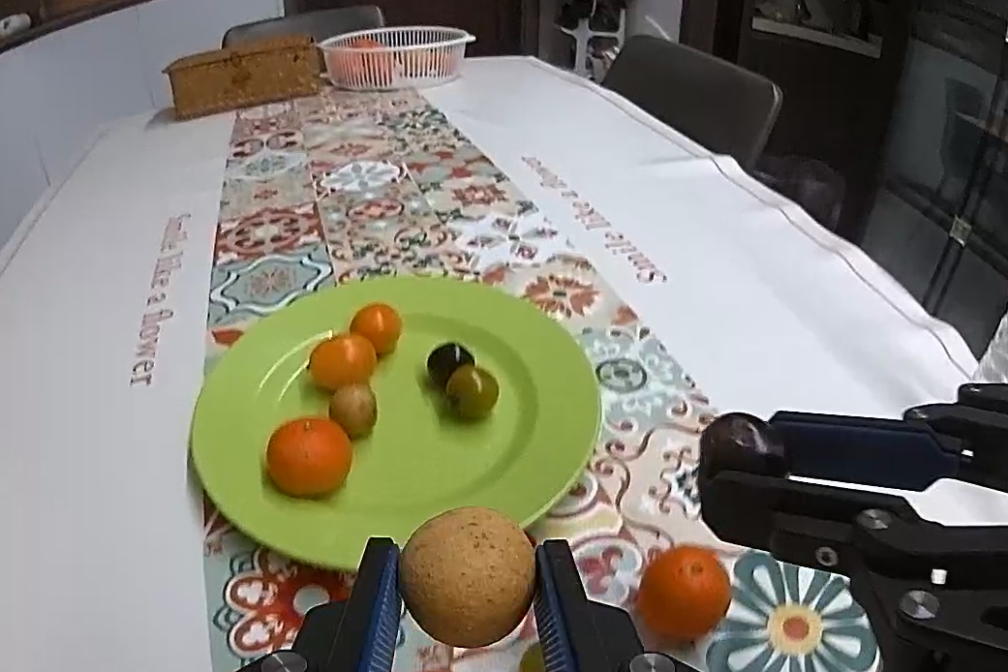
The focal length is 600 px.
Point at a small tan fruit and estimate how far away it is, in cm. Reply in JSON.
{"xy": [465, 570], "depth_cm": 10.4}
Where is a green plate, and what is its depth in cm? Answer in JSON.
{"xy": [422, 462], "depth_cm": 29.9}
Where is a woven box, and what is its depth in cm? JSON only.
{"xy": [277, 68], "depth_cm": 82.5}
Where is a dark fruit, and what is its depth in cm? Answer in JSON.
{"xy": [449, 356], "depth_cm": 32.4}
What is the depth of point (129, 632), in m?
0.229
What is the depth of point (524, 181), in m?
0.567
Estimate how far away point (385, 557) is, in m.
0.112
